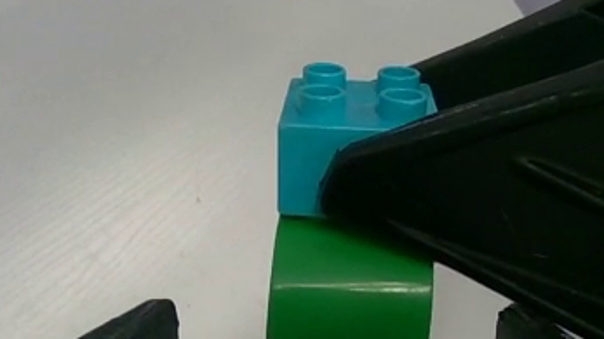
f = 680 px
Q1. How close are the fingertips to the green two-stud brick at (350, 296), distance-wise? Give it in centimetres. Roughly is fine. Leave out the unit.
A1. 2

